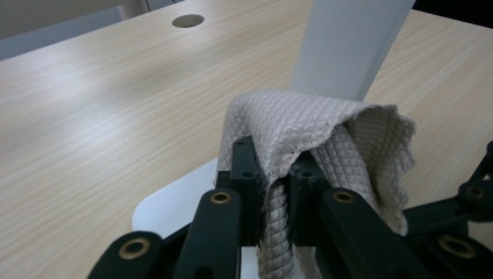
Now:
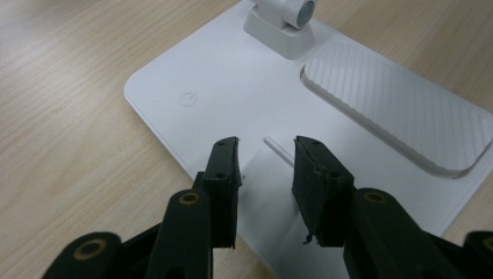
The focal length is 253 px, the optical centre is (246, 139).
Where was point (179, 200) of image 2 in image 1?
on the gripper
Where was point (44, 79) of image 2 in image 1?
[66, 180]
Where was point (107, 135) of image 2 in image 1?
hidden
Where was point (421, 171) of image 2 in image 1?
out of view
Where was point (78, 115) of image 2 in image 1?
[85, 228]
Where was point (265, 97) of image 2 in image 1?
hidden
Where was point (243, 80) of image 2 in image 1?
hidden
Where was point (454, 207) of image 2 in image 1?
out of view
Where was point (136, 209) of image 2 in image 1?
out of view
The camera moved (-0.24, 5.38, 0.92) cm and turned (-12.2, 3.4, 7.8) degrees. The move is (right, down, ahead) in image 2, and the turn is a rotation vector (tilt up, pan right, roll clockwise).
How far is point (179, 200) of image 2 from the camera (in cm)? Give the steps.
Same point in image 1: it moves with the camera, so can't triangulate
Depth ~ 6.8 cm
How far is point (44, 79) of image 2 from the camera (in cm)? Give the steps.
Same point in image 1: (66, 180)
Lens distortion: small
Without the rotation = (66, 180) rotated by (12.2, -3.4, -7.8) degrees = (51, 152)
Shift in y = 152 - 79 = 73 px
Pixels from centre = 152 - 139 = 13 px
Depth = (focal length * move down - pixels from centre * move ahead) / shift = (253 * 5.38 - 13 * 0.92) / 73 = (1361.14 - 11.96) / 73 = 1349.18 / 73 = 18.5 cm
